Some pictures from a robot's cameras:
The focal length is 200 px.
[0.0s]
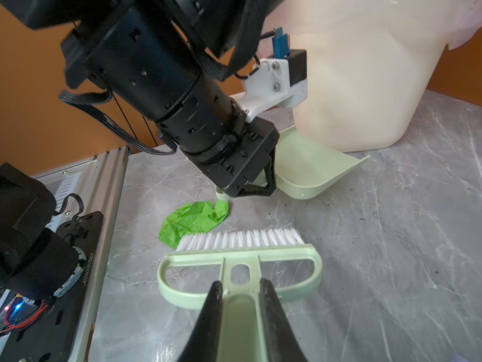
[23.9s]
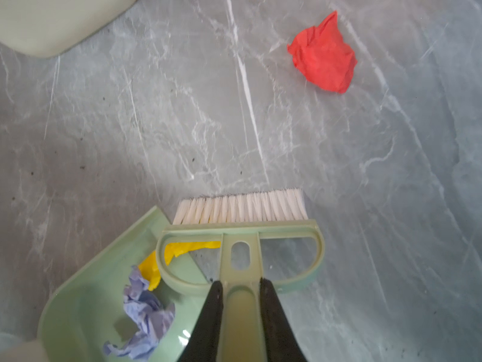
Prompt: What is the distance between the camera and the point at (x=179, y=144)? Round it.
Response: 8 inches

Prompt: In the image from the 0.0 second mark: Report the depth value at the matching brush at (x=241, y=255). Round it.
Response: 4 inches

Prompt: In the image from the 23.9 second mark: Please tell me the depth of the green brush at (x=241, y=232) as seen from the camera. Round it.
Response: 5 inches

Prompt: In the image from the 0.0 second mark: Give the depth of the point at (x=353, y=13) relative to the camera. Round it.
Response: 8 inches

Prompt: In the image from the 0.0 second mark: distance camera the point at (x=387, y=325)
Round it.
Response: 7 inches

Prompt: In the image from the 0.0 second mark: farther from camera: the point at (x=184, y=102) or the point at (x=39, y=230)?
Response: the point at (x=39, y=230)

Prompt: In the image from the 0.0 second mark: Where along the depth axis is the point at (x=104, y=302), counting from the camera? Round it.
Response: 10 inches

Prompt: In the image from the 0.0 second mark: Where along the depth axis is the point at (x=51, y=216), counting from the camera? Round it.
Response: 9 inches

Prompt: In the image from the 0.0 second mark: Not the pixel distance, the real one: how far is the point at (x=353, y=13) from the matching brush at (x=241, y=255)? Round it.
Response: 10 inches

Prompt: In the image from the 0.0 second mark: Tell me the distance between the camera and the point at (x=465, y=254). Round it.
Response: 9 inches

